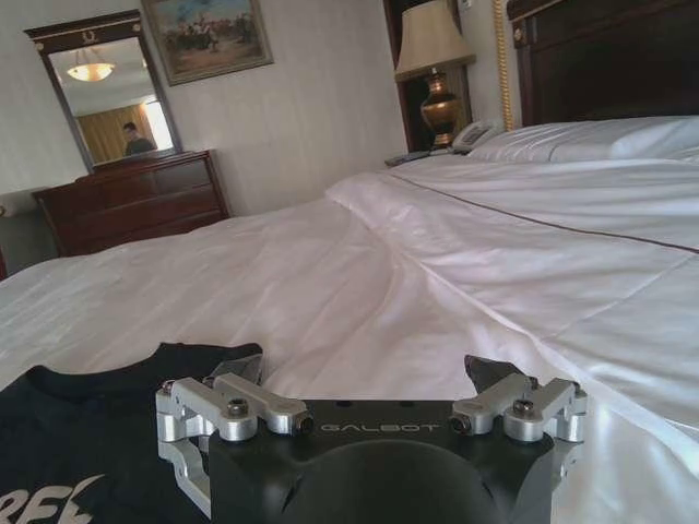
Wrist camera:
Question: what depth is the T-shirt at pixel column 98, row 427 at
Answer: 47.0 cm

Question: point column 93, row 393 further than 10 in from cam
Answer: yes

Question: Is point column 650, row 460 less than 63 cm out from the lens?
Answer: yes

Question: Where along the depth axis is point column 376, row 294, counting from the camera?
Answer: 65.3 cm

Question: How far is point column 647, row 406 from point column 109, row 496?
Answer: 43.3 cm

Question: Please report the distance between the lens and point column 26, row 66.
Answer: 293.0 cm

